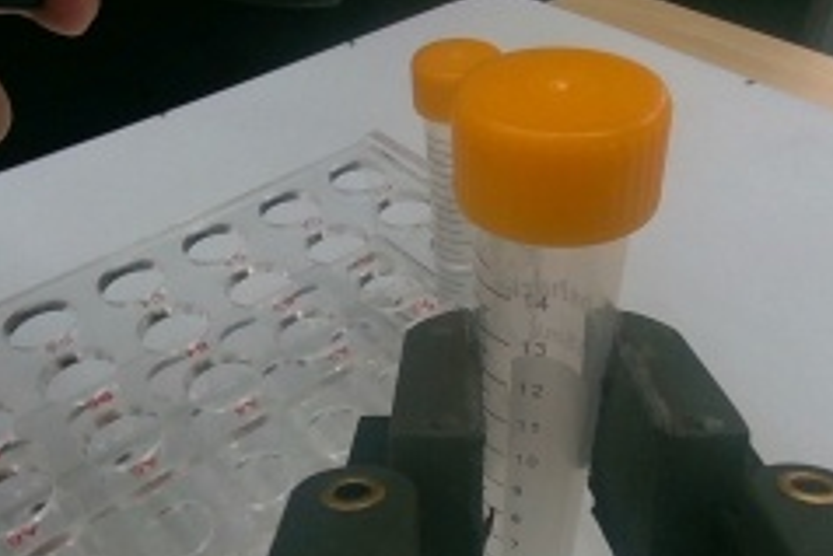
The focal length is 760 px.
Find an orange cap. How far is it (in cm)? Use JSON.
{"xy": [561, 113], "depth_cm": 6.4}
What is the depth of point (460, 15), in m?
0.487
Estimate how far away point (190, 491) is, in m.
0.162
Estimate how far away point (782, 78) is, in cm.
45.7
